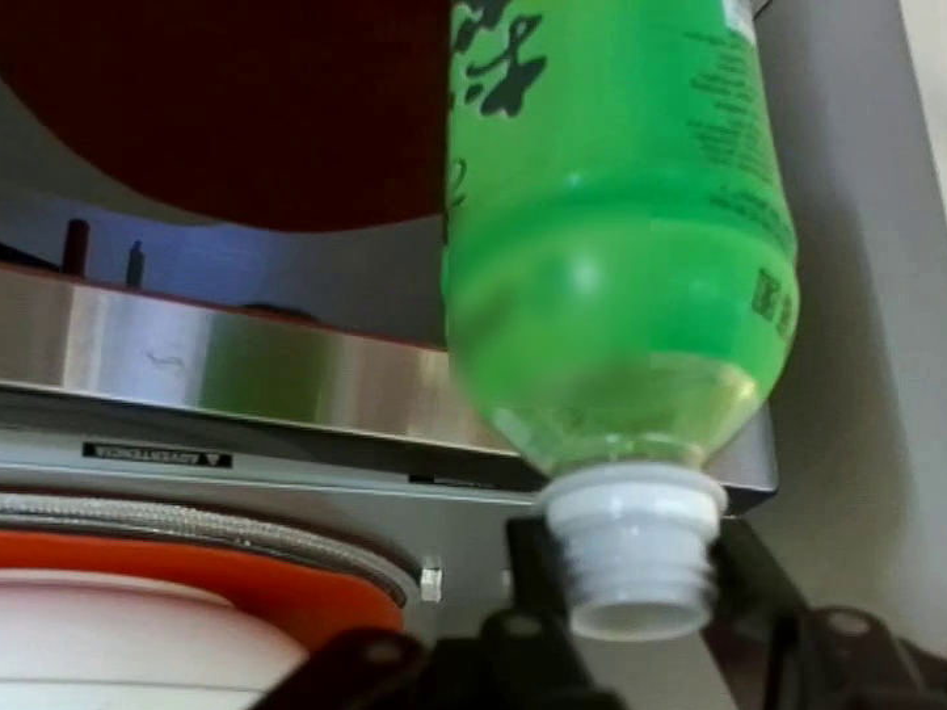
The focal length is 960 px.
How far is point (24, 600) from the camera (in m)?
0.41
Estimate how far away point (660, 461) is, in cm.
15.8
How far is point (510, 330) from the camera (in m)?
0.16
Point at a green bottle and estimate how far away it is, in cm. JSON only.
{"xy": [623, 238], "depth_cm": 15.3}
